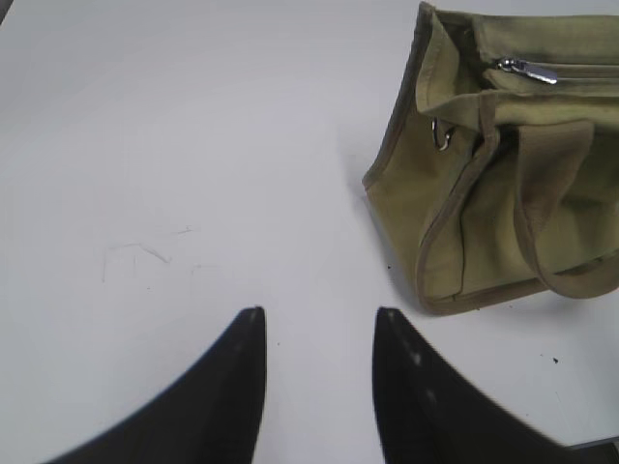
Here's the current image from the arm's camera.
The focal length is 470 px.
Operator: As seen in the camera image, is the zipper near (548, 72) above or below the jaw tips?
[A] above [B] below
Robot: A
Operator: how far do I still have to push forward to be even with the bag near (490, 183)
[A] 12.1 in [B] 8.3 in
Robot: B
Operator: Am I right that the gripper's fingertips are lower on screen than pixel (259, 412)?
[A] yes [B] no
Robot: B
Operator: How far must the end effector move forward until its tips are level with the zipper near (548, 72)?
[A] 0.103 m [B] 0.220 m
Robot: B
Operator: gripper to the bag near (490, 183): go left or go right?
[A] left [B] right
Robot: B
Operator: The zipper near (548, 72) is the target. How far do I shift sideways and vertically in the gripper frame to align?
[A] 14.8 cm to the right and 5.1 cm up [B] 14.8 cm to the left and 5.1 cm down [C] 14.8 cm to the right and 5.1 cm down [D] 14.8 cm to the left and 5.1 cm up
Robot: A
